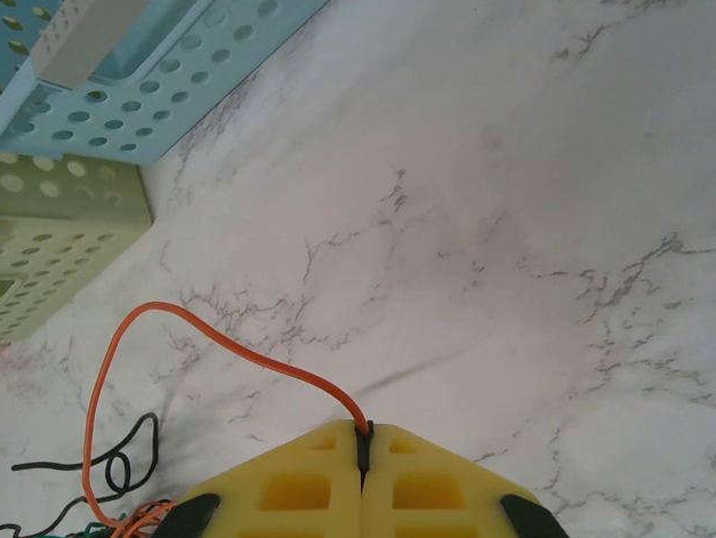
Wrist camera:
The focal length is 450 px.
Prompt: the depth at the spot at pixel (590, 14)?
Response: 5.5 in.

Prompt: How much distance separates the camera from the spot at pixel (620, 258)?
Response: 5.4 in.

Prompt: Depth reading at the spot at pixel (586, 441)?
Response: 5.6 in.

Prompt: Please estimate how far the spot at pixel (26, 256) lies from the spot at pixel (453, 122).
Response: 8.5 in.

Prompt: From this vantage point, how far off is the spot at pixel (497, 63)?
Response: 6.1 in.

